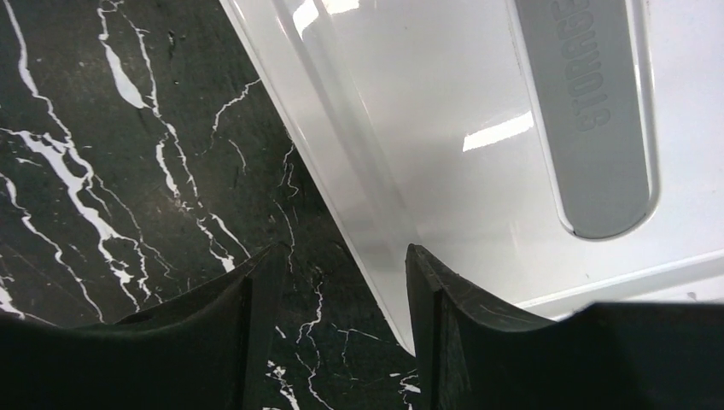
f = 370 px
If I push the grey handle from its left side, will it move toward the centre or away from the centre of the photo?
away from the centre
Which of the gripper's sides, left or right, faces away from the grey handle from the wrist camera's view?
left
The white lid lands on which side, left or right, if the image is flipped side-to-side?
left
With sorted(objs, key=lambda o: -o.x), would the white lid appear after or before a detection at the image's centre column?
before
